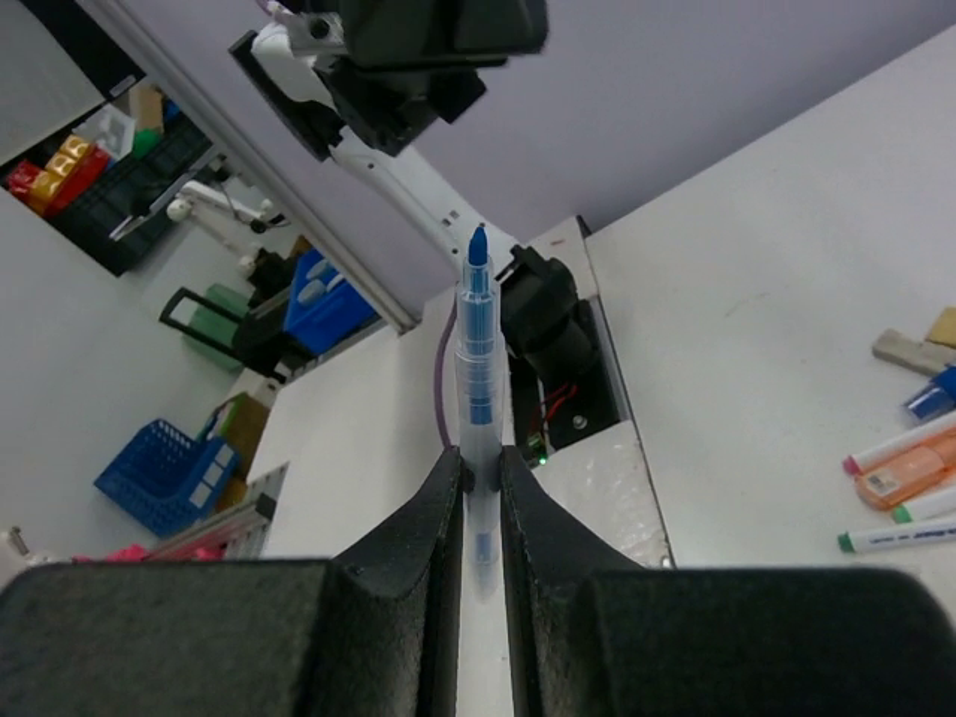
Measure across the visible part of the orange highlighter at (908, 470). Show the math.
Actual size ≈ 2.4 cm
Endpoints: (900, 455), (920, 491)
Apparent size = √((920 − 900)² + (491 − 455)²) = 41 px
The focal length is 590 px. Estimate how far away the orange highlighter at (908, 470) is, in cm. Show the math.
Depth = focal length × actual size / apparent size = 590 × 2.4 / 41 = 34.5 cm
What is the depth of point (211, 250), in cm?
314.6
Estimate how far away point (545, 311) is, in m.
0.544
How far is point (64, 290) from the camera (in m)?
2.429
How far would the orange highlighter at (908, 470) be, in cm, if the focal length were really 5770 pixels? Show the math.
Depth = focal length × actual size / apparent size = 5770 × 2.4 / 41 = 337.8 cm
